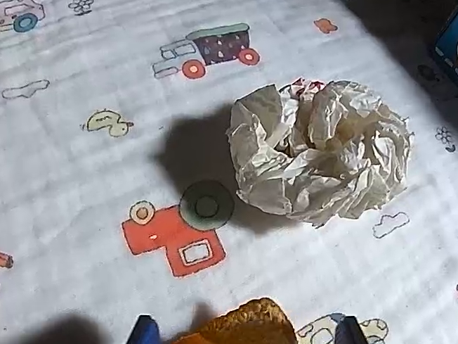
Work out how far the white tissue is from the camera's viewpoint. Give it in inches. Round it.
6
